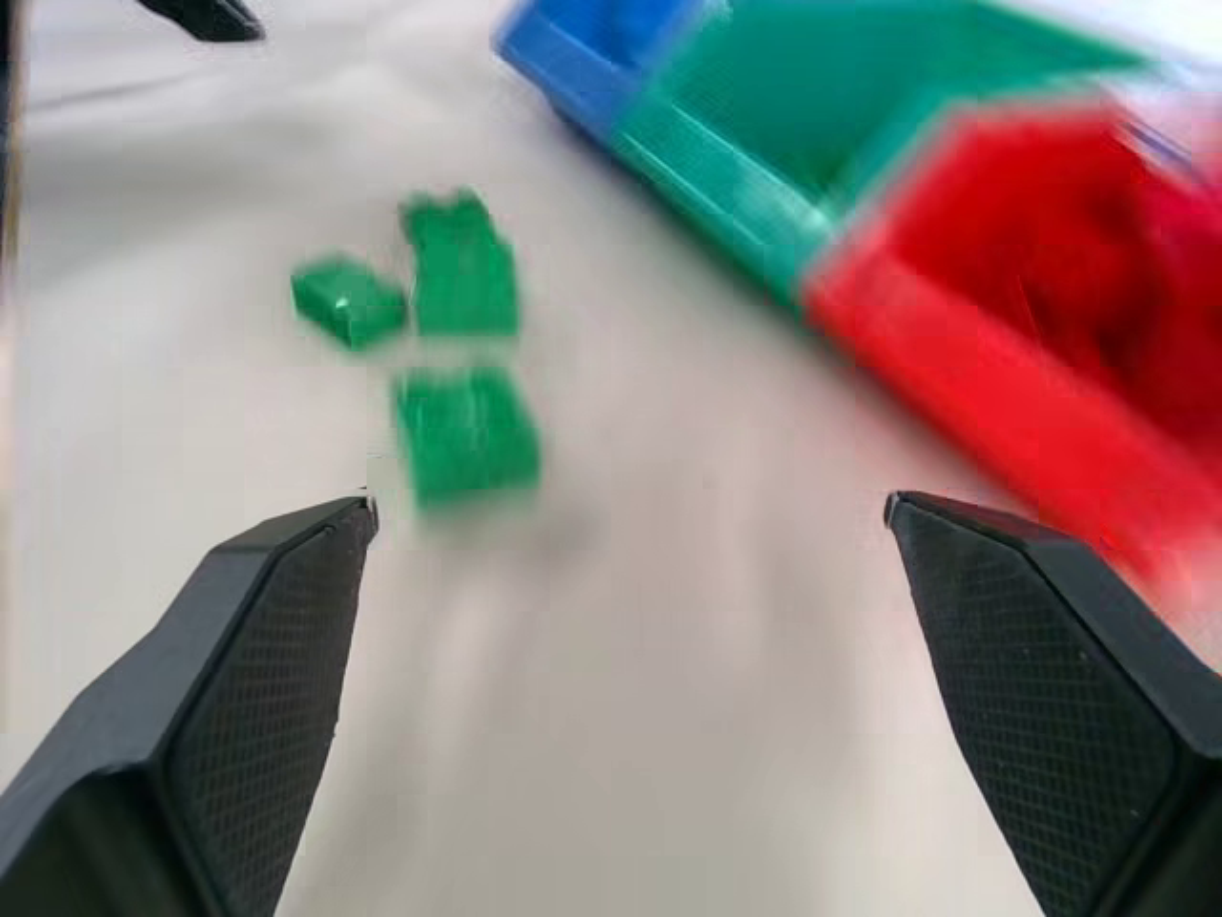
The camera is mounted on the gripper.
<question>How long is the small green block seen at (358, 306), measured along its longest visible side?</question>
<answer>3.8cm.</answer>
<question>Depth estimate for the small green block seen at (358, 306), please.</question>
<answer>23.0cm.</answer>
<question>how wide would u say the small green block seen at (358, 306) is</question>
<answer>2.5cm.</answer>
